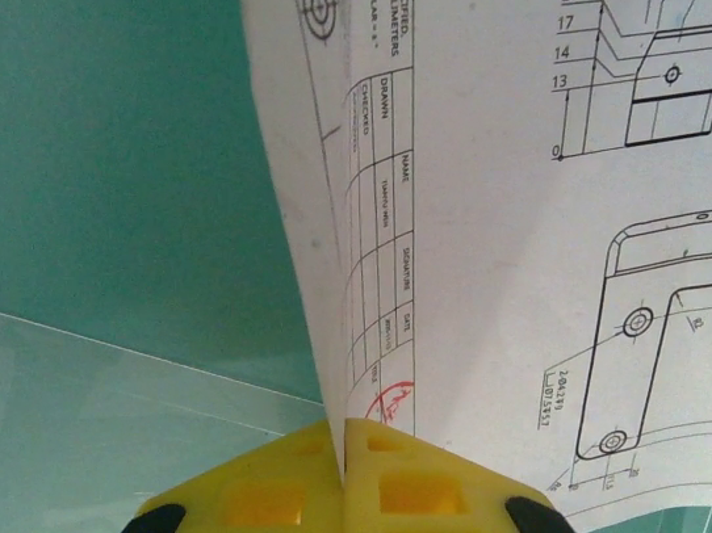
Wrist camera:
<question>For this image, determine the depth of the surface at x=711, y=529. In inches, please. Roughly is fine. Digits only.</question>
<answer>7</answer>
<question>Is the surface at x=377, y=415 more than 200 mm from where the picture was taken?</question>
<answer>No.</answer>
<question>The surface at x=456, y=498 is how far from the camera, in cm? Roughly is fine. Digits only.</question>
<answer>7</answer>
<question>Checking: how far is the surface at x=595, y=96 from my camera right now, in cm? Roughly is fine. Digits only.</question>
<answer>10</answer>
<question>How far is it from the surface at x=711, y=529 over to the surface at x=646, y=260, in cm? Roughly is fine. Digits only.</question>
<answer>12</answer>
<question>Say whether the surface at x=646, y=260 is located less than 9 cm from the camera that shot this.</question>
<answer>No.</answer>
